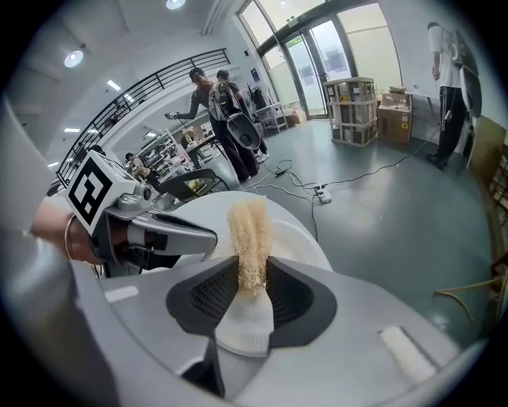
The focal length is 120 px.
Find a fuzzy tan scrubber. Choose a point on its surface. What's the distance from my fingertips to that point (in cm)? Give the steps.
Where the fingertips would meet: pixel (246, 254), depth ≈ 10.7 cm
Fuzzy tan scrubber: pixel (248, 218), depth ≈ 9.5 cm
Forward = object depth - fingertip depth = 9.5 - 10.7 = -1.2 cm
Right of the fingertips ≈ 0.2 cm
Down from the fingertips ≈ -3.7 cm
Total distance = √(forward² + right² + down²) = √((-1.2)² + 0.2² + (-3.7)²) = 3.9 cm
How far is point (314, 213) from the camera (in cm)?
88.4
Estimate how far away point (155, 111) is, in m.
2.51
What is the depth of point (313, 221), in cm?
83.8
